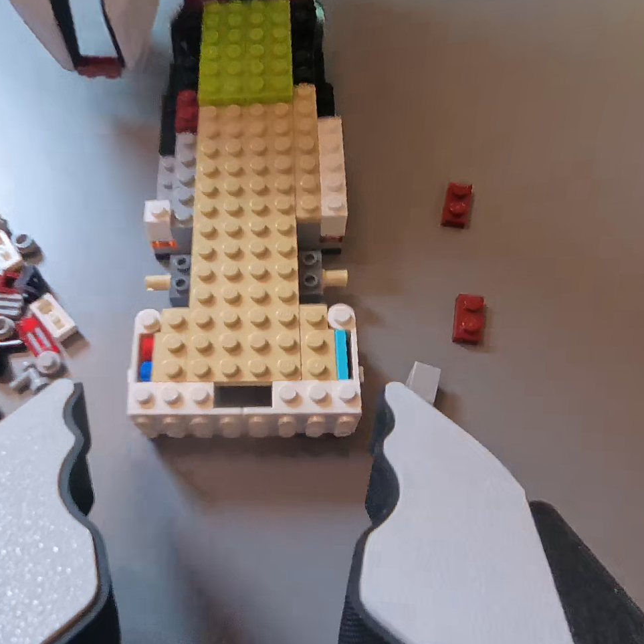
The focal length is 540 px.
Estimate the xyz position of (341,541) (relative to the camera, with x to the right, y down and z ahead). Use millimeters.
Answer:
(5, 63, 146)

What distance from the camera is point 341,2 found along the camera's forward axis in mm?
266

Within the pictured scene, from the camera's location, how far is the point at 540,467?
0.164 m

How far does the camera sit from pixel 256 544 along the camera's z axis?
0.470 feet

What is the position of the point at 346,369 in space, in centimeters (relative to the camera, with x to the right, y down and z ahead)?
(0.5, 1.5, 15.0)

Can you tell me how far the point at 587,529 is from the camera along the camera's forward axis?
0.156 m

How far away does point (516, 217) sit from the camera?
8.32 inches

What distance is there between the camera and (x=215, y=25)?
214 millimetres

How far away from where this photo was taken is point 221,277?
16.6 centimetres

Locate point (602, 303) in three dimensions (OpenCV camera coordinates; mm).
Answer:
(87, -2, 195)

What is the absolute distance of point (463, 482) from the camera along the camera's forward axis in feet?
0.314

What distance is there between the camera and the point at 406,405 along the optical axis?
0.118 meters
